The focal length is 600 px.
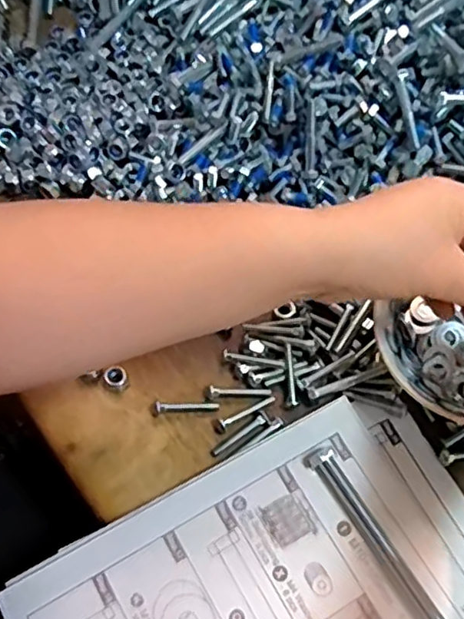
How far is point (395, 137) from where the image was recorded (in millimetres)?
448

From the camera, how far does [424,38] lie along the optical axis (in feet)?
1.437

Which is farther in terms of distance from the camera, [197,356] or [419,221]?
[197,356]

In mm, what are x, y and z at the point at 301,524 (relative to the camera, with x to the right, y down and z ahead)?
(42, 130, 355)

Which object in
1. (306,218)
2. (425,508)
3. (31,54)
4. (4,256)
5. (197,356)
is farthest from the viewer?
(31,54)

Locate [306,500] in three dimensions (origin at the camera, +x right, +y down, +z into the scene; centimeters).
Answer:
(4.6, 11.7, 36.1)

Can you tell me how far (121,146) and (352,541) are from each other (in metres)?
0.334

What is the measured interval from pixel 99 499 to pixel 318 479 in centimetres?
13.7

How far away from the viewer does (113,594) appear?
0.328 metres

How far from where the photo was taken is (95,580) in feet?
1.082

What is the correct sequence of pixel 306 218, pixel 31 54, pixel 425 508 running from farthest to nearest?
pixel 31 54
pixel 425 508
pixel 306 218

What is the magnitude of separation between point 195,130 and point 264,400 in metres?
0.225

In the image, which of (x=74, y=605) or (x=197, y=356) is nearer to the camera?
(x=74, y=605)

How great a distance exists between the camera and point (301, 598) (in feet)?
1.103

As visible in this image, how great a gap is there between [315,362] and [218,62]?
25.4 cm

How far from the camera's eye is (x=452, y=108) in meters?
0.439

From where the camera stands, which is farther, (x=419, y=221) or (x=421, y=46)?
(x=421, y=46)

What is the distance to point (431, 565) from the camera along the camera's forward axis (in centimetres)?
35.4

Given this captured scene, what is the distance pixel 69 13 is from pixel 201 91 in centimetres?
17.4

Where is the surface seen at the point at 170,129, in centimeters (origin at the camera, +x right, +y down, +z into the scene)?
(-4.9, -14.3, 49.3)

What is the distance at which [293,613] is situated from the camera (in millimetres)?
332

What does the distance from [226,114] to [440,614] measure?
0.377 meters

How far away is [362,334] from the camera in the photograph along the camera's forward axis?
16.37 inches
